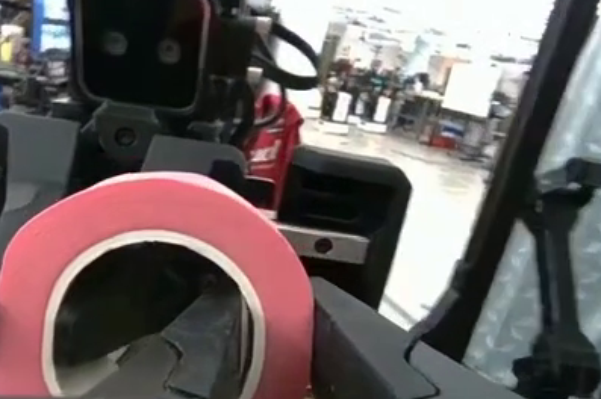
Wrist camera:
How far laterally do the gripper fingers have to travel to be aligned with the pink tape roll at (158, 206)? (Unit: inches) left by 1
